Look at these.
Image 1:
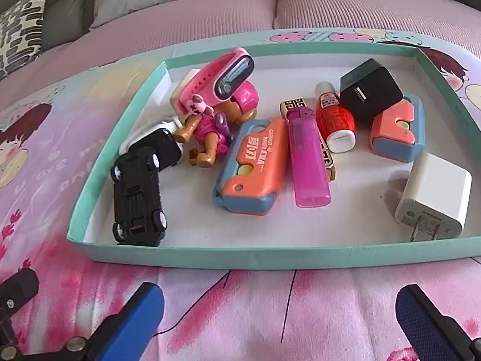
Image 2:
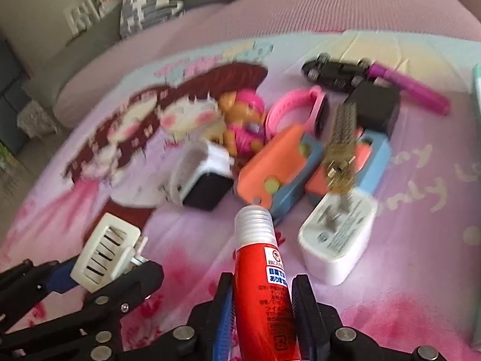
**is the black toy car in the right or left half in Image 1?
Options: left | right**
left

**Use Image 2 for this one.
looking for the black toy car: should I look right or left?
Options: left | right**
right

